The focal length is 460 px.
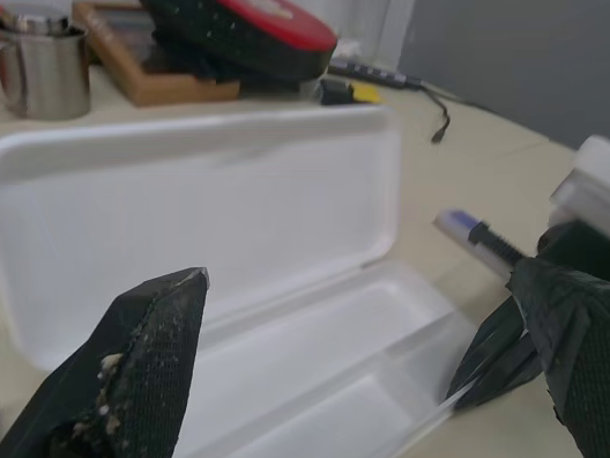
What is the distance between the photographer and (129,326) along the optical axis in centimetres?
6.9

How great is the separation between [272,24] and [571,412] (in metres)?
0.49

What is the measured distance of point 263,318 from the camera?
0.768 feet

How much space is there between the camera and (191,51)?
1.634ft

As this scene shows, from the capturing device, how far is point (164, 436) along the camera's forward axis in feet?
0.24

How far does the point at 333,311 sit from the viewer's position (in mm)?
251

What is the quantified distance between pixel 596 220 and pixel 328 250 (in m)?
0.15

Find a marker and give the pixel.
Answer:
(466, 230)

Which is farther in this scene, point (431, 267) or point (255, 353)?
point (431, 267)

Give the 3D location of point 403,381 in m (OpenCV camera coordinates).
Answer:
(0.049, 0.075, 0.223)

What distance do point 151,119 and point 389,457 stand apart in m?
0.39

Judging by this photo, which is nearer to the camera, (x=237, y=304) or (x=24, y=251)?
(x=24, y=251)

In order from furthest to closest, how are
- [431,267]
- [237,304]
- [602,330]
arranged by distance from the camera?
1. [431,267]
2. [237,304]
3. [602,330]

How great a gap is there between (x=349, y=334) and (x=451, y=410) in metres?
0.06

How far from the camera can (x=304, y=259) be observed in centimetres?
27.5

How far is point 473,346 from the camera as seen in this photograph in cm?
21.7

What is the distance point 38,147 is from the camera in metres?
0.17

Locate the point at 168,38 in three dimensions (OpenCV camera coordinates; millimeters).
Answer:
(-145, -202, 499)
